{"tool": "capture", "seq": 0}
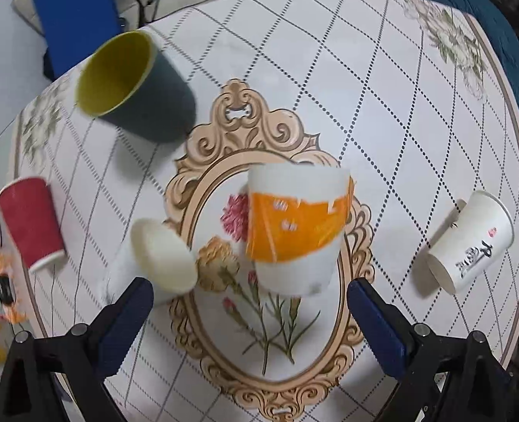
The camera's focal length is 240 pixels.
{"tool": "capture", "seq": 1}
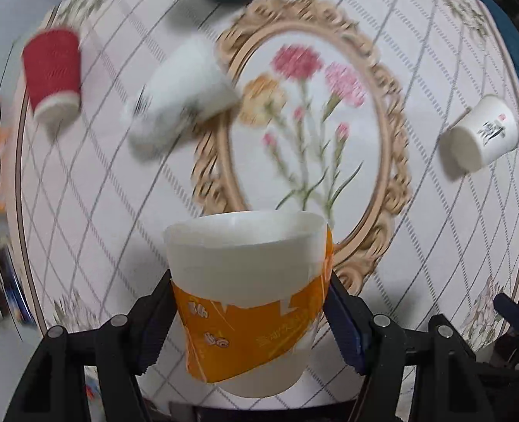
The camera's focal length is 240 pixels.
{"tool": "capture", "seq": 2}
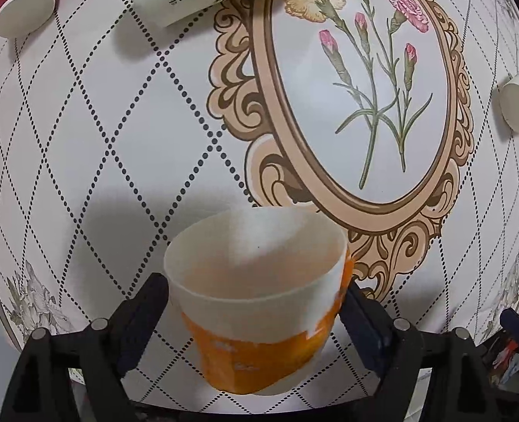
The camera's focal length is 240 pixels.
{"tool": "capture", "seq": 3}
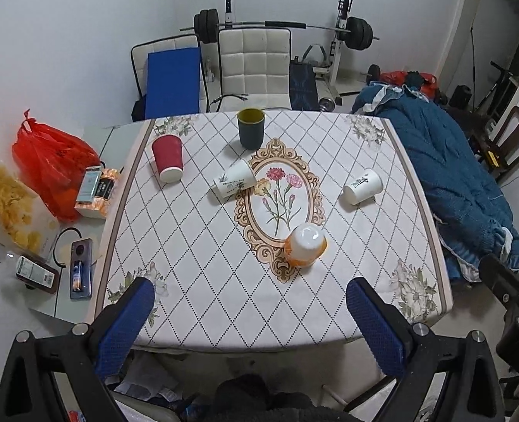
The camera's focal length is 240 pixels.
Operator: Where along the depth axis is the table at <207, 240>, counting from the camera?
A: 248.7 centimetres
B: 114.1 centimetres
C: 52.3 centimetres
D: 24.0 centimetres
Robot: C
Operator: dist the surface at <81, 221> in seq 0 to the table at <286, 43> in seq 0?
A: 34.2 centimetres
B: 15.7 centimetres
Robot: A
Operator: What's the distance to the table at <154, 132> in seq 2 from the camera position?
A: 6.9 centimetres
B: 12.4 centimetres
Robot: B
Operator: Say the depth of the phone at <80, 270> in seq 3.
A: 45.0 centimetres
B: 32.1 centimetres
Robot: A
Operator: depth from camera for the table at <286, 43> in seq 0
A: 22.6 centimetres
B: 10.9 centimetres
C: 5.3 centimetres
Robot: A
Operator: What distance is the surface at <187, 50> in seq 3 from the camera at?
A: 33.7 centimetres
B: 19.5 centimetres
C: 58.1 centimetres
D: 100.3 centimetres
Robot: D
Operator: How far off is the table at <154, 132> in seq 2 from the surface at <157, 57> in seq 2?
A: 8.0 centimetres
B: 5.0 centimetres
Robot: B
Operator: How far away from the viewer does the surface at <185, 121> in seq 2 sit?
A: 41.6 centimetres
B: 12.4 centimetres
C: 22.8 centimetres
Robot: B
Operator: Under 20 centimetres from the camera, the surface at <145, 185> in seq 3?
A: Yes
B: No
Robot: B
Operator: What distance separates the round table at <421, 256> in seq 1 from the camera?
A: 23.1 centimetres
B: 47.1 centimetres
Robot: A
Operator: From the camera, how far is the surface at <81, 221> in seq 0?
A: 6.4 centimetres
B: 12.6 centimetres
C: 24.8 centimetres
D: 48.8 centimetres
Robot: C
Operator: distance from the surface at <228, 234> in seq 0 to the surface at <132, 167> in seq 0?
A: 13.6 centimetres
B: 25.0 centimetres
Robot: A
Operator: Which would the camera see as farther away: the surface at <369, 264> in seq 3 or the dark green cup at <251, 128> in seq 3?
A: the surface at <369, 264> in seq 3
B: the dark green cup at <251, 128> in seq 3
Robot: B
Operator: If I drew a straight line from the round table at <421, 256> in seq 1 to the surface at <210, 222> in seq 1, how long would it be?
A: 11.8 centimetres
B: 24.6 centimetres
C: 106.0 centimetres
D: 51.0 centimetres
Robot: B
